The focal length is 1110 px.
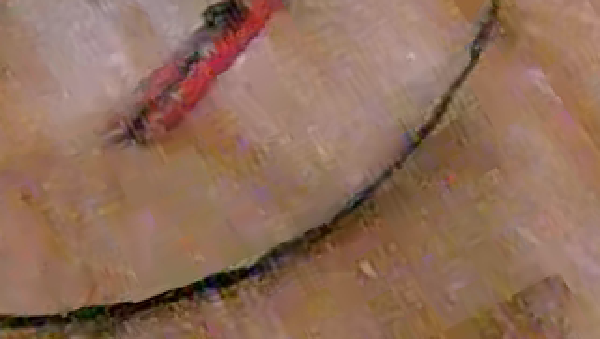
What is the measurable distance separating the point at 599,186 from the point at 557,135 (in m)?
0.036

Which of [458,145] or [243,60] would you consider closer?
[458,145]

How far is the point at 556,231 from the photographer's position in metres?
0.494

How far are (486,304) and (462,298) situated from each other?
10 millimetres

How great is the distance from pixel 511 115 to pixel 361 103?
0.093 meters

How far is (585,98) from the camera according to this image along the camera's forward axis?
1.844ft

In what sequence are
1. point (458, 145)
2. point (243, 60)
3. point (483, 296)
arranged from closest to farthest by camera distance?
point (483, 296) → point (458, 145) → point (243, 60)

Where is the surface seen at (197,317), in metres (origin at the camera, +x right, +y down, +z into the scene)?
(-0.043, 0.062, 0.467)

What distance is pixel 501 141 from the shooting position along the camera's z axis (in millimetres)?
529

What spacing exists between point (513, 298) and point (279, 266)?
101 mm

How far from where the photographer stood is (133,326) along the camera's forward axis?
1.529 ft

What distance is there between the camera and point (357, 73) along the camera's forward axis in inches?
24.01

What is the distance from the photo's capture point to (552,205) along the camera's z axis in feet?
1.656

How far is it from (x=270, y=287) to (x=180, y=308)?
0.128ft

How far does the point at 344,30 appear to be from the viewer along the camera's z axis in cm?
61.1

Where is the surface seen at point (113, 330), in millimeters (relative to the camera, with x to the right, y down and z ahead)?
(-79, 68, 467)

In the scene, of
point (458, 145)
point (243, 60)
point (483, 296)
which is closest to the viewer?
point (483, 296)

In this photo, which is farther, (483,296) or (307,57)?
(307,57)

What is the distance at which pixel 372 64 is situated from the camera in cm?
61.2

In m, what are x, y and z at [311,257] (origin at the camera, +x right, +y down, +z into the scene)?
(0.005, 0.038, 0.484)

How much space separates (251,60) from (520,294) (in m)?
0.198

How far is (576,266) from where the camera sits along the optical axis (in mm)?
481

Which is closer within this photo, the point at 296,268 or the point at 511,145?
the point at 296,268
